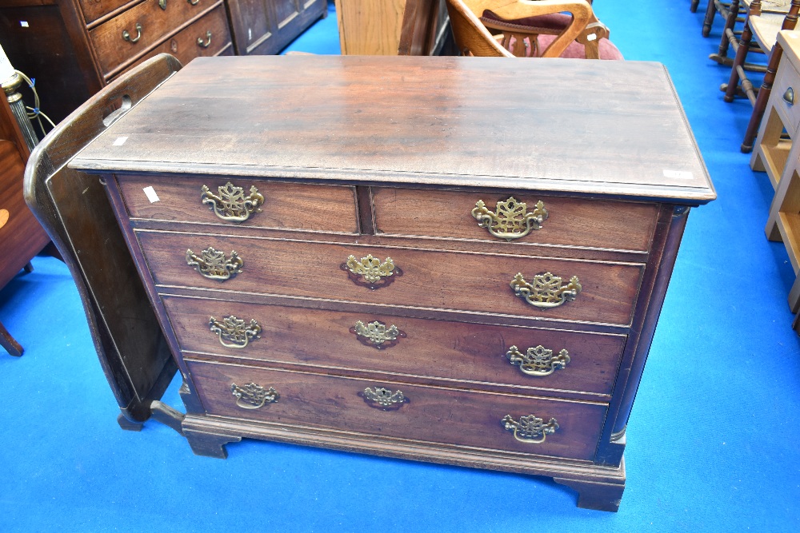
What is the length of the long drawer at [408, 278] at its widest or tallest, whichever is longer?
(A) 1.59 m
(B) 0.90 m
(B) 0.90 m
